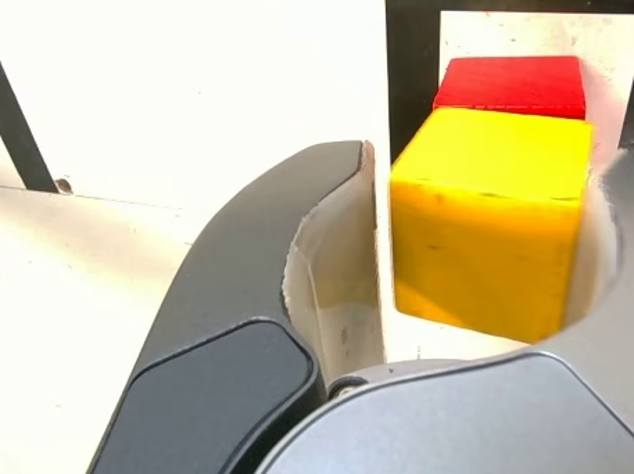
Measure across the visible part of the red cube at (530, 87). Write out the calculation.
True span ≈ 4.0 cm
Endpoints: (440, 87), (583, 87)
Span in pixels = 583 − 440 = 143 px
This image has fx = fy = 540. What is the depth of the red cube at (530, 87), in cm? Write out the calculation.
Depth = focal length × true span ÷ span in pixels = 540 × 4.0 ÷ 143 = 15.1 cm
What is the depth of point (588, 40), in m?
0.167
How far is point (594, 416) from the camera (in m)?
0.055
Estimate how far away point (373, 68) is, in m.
0.190
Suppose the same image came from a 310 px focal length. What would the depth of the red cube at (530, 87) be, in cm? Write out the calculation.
Depth = focal length × true span ÷ span in pixels = 310 × 4.0 ÷ 143 = 8.7 cm
